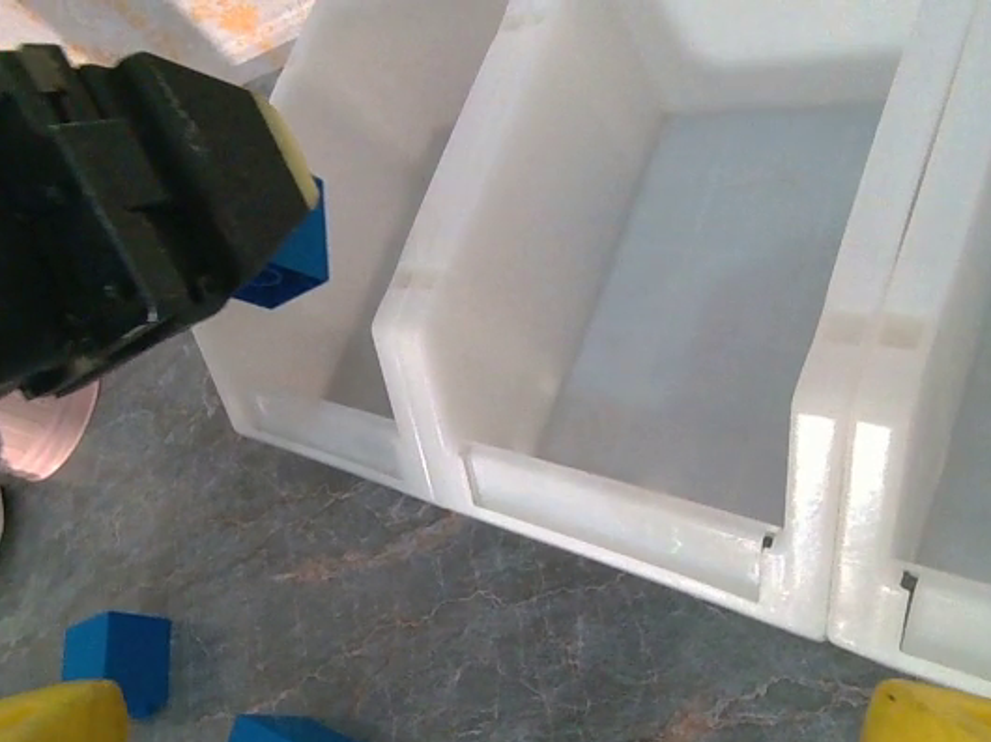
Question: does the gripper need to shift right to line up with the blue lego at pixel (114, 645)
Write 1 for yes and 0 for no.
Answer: 0

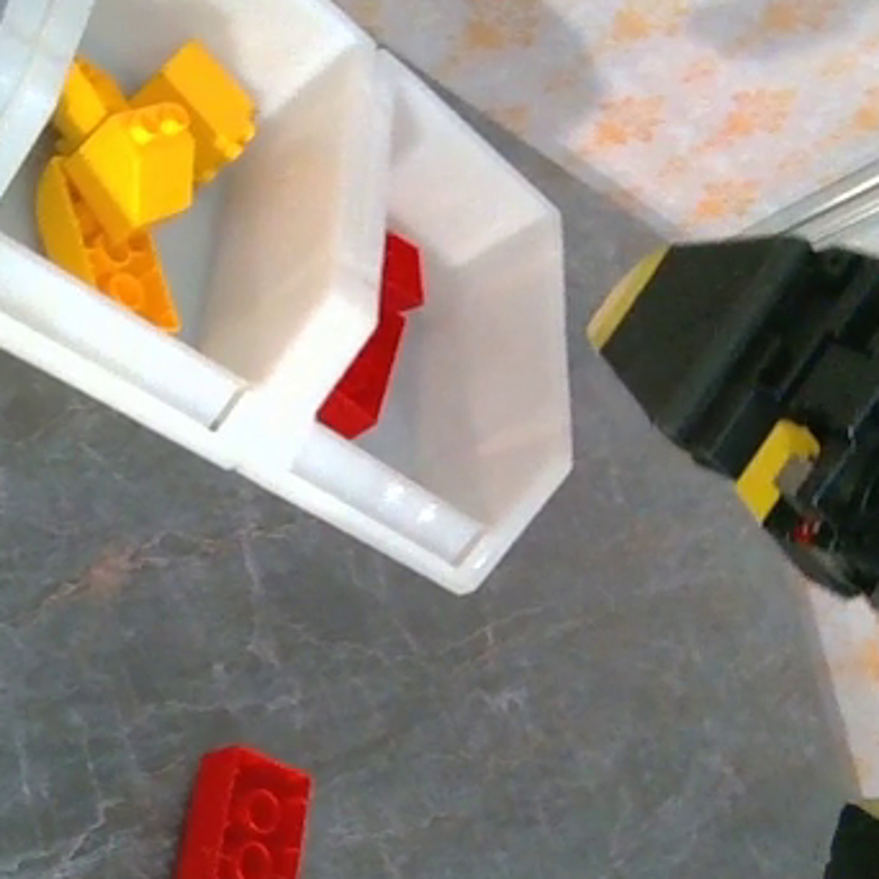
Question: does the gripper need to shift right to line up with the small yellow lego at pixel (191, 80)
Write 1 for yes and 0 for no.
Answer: 0

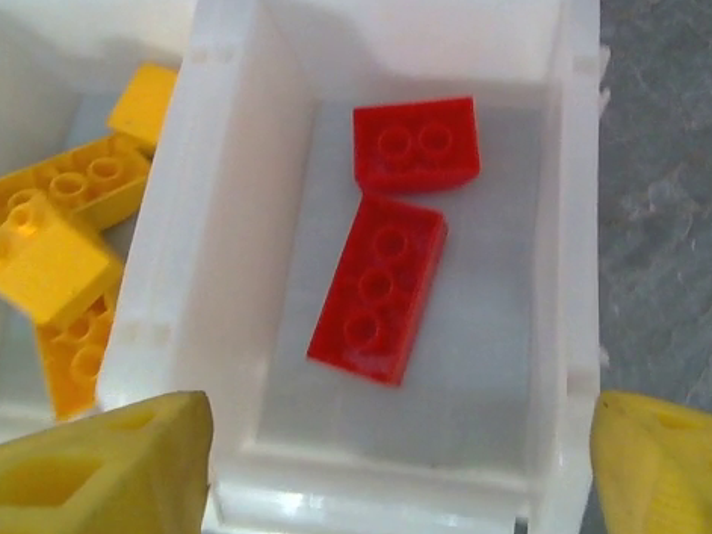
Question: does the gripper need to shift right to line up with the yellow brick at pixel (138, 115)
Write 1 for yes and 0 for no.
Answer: 0

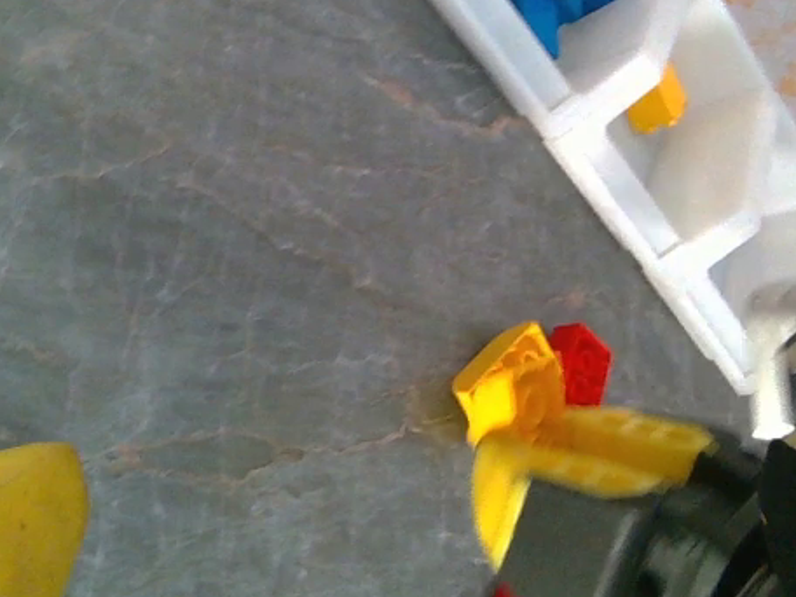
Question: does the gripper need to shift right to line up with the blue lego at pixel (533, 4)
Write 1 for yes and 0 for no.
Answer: 1

